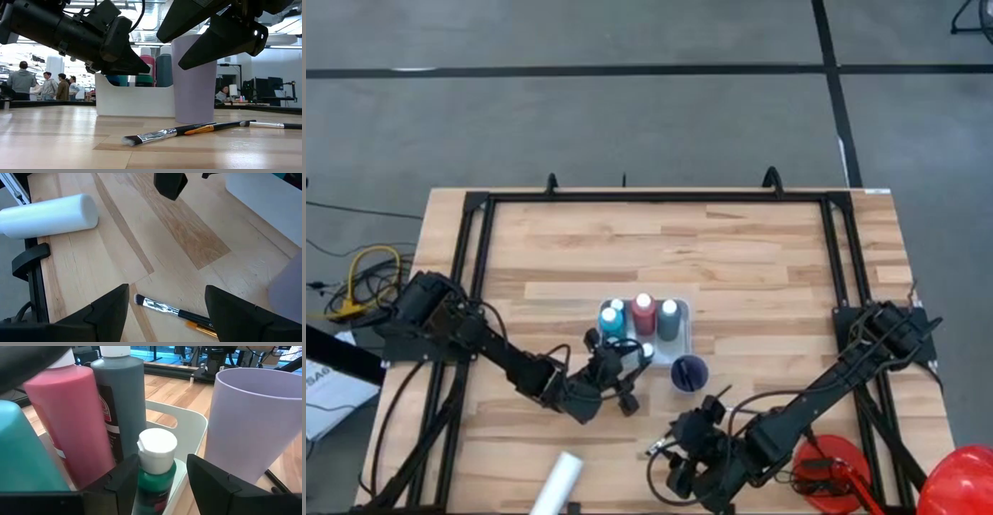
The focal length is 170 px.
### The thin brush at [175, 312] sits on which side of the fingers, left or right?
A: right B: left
A

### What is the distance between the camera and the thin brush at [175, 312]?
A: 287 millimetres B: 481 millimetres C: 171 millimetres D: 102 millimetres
C

